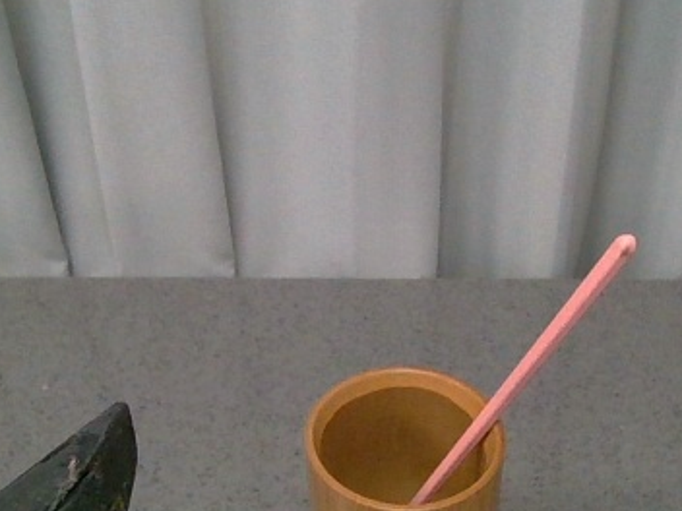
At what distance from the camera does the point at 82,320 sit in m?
0.60

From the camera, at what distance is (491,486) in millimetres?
287

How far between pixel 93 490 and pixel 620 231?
648mm

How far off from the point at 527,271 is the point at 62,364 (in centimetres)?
37.6

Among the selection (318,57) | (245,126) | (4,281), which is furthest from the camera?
(4,281)

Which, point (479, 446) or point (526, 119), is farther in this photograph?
point (526, 119)

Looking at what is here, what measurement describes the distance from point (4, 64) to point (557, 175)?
421 millimetres

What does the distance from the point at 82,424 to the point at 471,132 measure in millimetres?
362

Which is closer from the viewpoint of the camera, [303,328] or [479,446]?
[479,446]

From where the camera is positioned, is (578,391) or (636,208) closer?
(578,391)

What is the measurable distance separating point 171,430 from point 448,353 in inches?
7.88

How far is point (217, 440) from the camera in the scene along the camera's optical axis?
48.9 cm

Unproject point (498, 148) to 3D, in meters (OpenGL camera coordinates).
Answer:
(0.127, 0.086, -0.615)

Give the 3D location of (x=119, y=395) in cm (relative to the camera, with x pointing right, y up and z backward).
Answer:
(-15.0, -9.5, -52.8)

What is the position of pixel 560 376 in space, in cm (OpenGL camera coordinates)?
(15.4, -8.5, -53.4)

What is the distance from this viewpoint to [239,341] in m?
0.57

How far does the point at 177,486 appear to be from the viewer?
45.7 cm

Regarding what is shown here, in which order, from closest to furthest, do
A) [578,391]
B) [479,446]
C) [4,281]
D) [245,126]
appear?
[479,446] < [578,391] < [245,126] < [4,281]

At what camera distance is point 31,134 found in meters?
0.60

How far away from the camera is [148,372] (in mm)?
547

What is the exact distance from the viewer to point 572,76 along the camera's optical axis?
21.99 inches

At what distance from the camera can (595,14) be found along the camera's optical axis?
0.55 metres

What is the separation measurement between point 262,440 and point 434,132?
265mm
